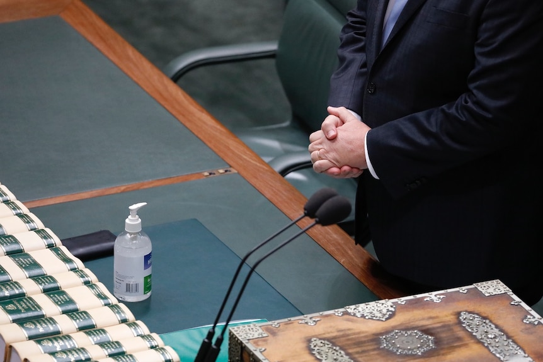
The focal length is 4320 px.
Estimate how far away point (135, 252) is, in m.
8.932
